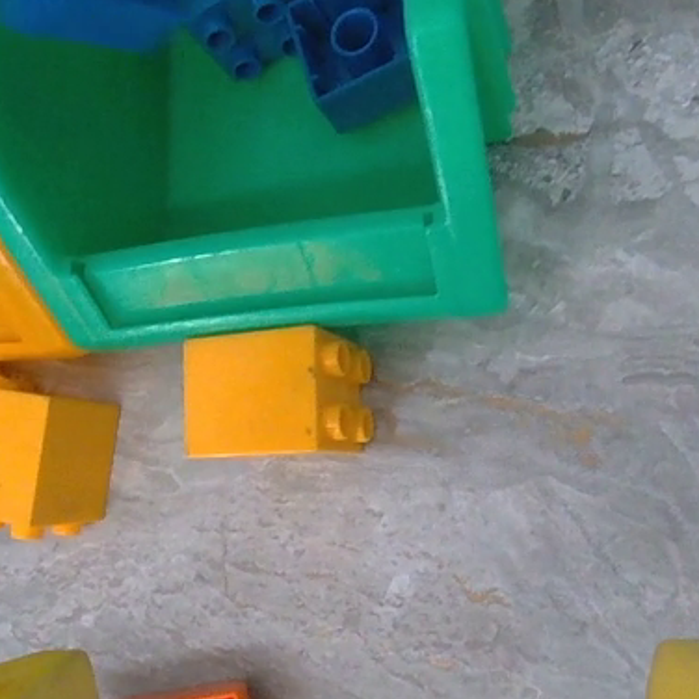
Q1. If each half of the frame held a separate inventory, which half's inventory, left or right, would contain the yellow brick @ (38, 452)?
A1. Left.

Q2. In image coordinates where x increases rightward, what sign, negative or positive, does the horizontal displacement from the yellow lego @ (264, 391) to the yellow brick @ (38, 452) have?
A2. Negative.

